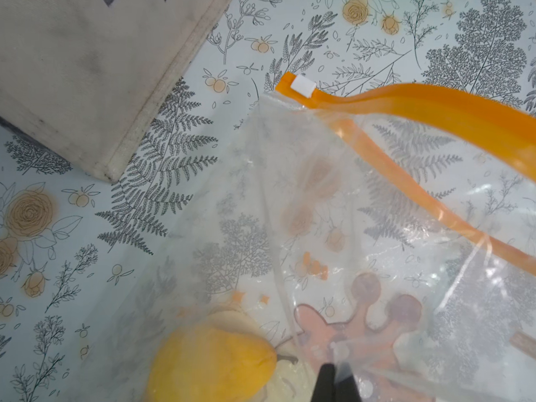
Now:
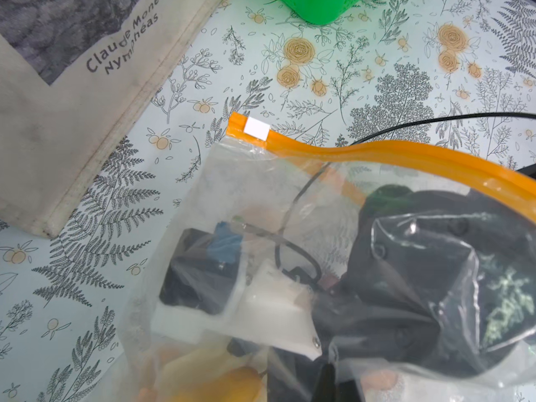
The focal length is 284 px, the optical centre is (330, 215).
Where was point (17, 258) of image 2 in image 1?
[81, 201]
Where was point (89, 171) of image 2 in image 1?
[146, 114]
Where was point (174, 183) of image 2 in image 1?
[232, 130]
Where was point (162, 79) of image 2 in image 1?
[218, 13]
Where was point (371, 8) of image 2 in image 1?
out of view
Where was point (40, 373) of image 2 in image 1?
[107, 317]
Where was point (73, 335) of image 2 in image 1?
[136, 282]
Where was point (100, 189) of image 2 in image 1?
[157, 134]
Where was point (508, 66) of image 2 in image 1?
out of view
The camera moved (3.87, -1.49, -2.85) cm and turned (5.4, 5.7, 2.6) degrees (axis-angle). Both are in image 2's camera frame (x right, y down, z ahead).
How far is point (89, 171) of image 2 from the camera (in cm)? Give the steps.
Same point in image 1: (146, 114)
Lens distortion: small, but non-square pixels can throw off triangulation
Estimated depth ≈ 27.5 cm
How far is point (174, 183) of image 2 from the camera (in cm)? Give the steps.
Same point in image 1: (232, 130)
Lens distortion: small
Without the rotation = (232, 130) rotated by (-5.4, -5.7, -2.6) degrees = (199, 161)
Shift in x = 199 − 174 = 25 px
Pixels from centre = 199 − 330 = -131 px
Depth = (focal length × move right − pixels from centre × move ahead) ÷ shift = (284 × 3.87 − (-131) × (-2.85)) ÷ 25 = (1099.08 − 373.35) ÷ 25 = 725.73 ÷ 25 = 29.0 cm
